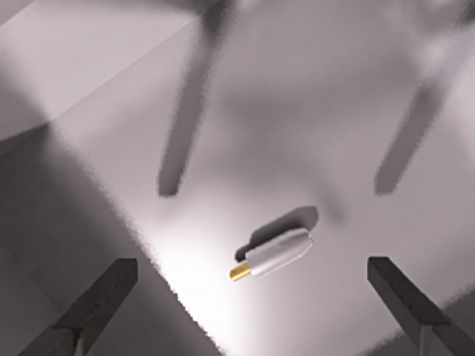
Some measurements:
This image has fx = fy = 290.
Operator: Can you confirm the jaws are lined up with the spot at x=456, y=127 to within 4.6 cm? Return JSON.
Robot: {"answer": false}
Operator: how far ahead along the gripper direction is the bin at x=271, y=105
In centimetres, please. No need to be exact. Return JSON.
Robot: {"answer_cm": 2}
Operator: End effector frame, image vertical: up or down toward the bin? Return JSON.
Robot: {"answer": "up"}
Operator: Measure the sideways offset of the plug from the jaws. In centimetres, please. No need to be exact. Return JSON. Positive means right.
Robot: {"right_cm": 1}
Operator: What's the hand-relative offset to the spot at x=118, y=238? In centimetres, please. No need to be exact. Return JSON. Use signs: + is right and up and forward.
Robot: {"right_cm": -6, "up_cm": 0, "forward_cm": 2}
